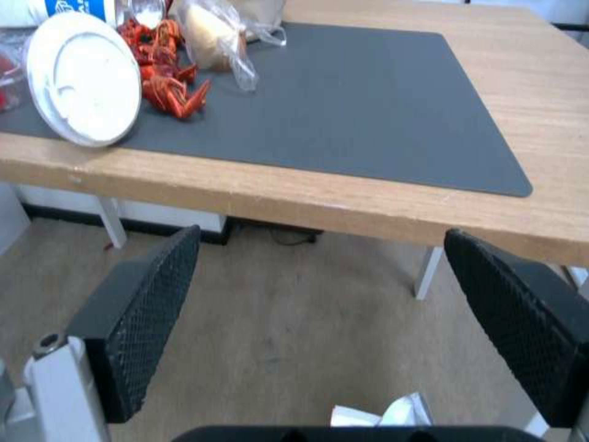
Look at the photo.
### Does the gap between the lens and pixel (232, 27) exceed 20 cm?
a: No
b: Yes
b

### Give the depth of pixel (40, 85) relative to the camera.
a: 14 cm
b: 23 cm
b

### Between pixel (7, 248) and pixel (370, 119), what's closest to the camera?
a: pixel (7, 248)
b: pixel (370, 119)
b

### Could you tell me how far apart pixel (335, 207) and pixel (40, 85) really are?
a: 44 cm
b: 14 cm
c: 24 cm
c

